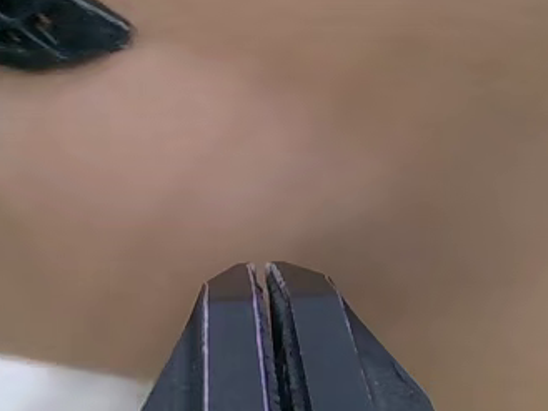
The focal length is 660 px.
[request] Say which is more distant from the camera: the spot at x=69, y=102 or the spot at x=244, y=381. Tell me briefly.
[reply] That would be the spot at x=69, y=102.
[request] Find the distance between the spot at x=47, y=102 and the camera. A rough figure will do. Tell me briefly.
[reply] That's 149 mm.
[request] Determine whether the spot at x=129, y=19 or the spot at x=227, y=386 is closer to the camera. Tell me briefly.
[reply] The spot at x=227, y=386 is closer to the camera.
[request] How far does the camera sit from the spot at x=352, y=390? A rough figure will do. Tell me briefly.
[reply] Roughly 66 mm from the viewpoint.
[request] distance camera the spot at x=175, y=37
A rough figure will do. Tell me briefly.
[reply] Looks like 139 mm.
